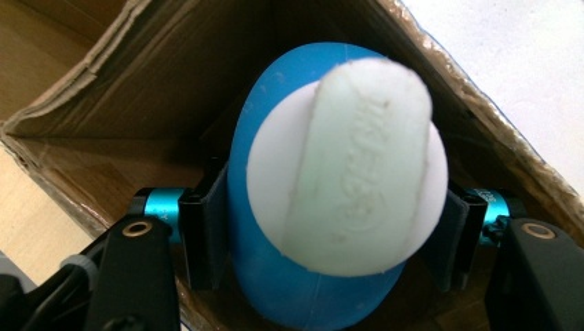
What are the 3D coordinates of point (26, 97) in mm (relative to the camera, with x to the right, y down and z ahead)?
(-83, -21, 93)

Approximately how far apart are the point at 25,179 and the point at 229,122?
0.19m

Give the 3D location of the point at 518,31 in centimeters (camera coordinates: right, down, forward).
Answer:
(17.7, -10.5, 23.2)

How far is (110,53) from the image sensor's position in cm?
7.4

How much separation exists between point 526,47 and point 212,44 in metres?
0.25

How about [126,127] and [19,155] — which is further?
[126,127]

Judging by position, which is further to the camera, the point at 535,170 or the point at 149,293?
the point at 535,170

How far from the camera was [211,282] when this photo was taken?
0.08m

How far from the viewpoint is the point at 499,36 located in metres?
0.23

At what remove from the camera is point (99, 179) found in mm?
91

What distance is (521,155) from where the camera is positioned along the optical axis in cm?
7.7

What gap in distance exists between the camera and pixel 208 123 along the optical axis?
9.04 inches

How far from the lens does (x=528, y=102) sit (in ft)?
0.77

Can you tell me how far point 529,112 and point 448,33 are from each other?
0.09 metres

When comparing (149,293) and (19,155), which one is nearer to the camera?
(149,293)

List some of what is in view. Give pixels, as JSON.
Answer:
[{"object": "blue bottle", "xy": [276, 290]}]

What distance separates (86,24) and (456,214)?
0.754ft

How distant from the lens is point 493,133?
78mm
